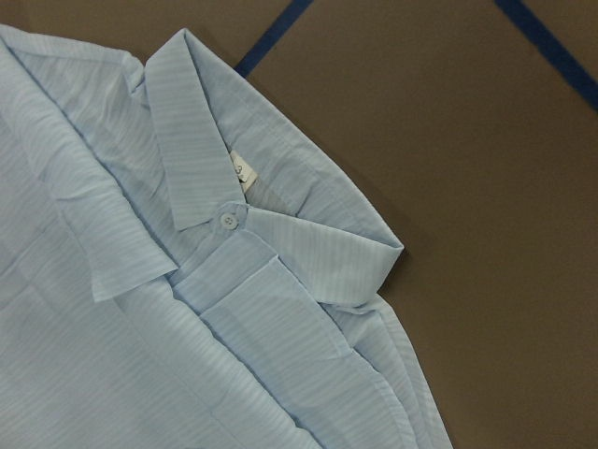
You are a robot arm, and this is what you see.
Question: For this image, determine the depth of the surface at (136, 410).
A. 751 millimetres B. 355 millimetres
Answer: B

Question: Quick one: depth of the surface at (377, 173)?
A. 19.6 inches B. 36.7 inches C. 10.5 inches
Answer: C

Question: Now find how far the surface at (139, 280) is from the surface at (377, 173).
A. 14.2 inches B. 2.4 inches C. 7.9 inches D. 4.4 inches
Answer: C

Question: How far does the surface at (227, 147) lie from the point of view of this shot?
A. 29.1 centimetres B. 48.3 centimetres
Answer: A

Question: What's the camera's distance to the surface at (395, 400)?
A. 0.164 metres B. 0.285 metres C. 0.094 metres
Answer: B

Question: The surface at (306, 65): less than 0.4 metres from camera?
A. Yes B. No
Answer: A

